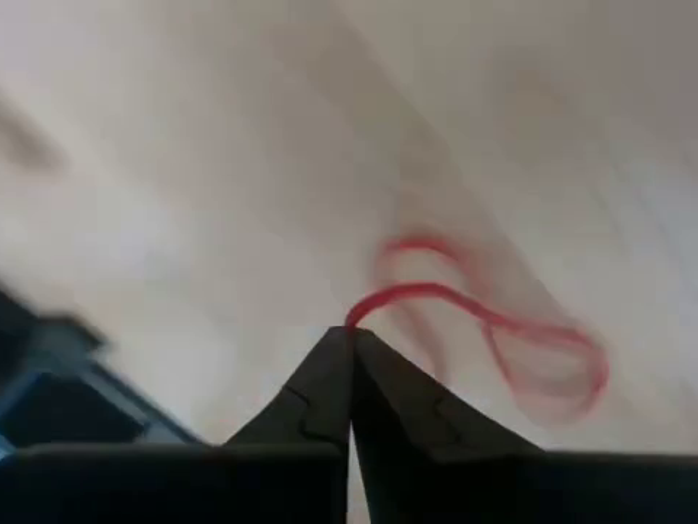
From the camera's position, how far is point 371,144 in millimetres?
111

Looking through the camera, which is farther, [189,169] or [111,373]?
[111,373]

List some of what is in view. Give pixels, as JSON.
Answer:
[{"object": "red rubber band", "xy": [483, 310]}]

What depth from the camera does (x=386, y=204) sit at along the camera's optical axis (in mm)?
120

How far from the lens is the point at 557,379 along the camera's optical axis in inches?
5.63

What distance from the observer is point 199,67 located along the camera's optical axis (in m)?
0.11

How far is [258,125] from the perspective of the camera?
11.5 cm

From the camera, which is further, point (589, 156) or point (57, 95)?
point (57, 95)

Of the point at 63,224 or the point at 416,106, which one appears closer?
the point at 416,106

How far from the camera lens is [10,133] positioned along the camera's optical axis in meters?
0.14

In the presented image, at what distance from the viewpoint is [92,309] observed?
0.19 metres

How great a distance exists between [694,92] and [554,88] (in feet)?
0.07

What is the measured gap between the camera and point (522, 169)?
0.11 m

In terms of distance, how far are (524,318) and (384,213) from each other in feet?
0.16

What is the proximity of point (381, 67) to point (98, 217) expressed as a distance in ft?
0.35

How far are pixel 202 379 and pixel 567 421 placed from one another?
0.14m

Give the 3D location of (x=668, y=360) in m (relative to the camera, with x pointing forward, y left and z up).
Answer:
(0.129, -0.082, -0.025)

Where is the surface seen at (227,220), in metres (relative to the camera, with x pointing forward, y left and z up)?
(0.137, 0.036, 0.012)
